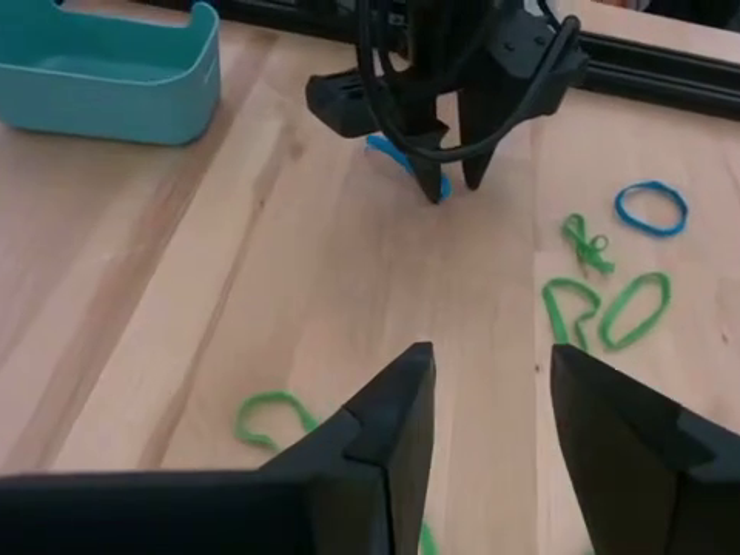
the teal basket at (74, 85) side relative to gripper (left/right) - left
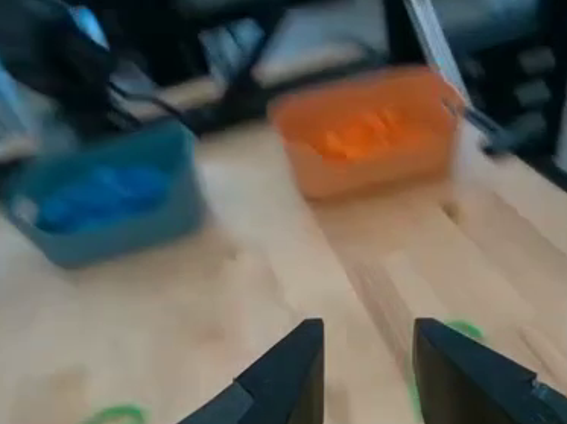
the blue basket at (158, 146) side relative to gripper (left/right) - left
